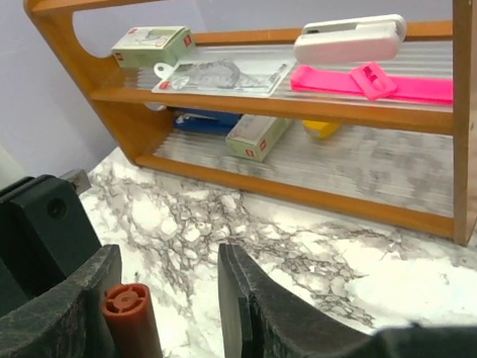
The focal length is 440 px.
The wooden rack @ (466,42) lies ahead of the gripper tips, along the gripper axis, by 16.7 centimeters.
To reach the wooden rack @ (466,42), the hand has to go right.
